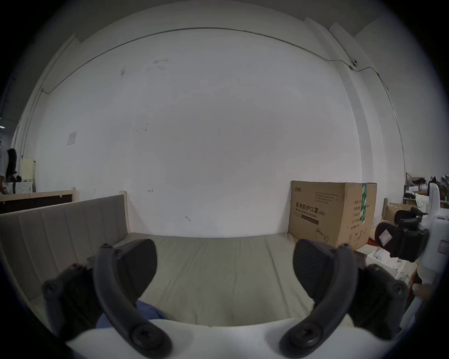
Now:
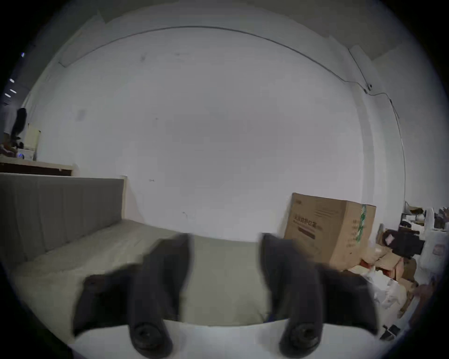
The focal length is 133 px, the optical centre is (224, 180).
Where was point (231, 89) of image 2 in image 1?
[213, 87]
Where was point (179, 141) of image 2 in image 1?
[171, 148]
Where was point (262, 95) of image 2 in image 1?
[245, 88]
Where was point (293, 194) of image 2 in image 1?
[292, 182]
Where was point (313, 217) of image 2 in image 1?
[315, 203]
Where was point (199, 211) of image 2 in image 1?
[201, 214]
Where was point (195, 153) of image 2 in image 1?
[188, 158]
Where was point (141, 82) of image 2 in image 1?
[123, 96]
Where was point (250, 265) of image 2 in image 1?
[258, 259]
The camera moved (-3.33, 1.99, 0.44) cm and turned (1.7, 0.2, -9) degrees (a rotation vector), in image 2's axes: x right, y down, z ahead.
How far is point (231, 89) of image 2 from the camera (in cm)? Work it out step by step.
Match in image 1: (213, 87)
Lens distortion: too large to triangulate
Depth: about 108.2 cm
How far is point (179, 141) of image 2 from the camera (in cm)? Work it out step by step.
Match in image 1: (171, 148)
Lens distortion: small
Without the rotation = (171, 148) rotated by (-1.7, -0.2, 9) degrees = (176, 144)
Shift in x = 176 - 179 = -3 px, too small to triangulate
Depth: about 104.4 cm
